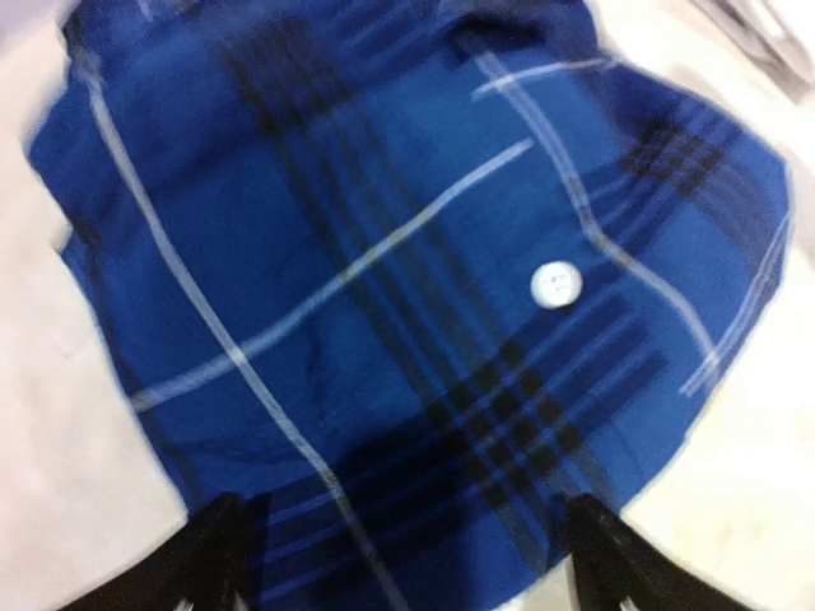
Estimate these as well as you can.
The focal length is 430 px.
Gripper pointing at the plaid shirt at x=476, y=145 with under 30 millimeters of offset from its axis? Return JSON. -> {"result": false}
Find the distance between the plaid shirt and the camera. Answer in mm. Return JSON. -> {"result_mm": 139}
